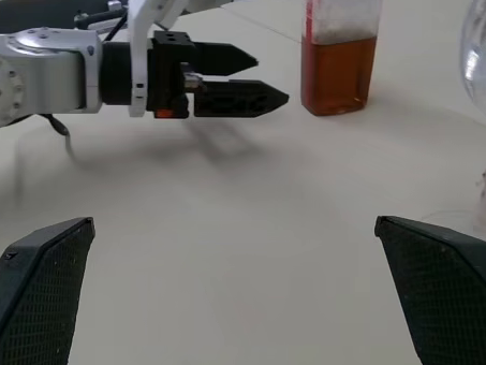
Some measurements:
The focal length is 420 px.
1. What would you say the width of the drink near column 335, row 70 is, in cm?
5.7 centimetres
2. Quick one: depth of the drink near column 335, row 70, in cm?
35.0 centimetres
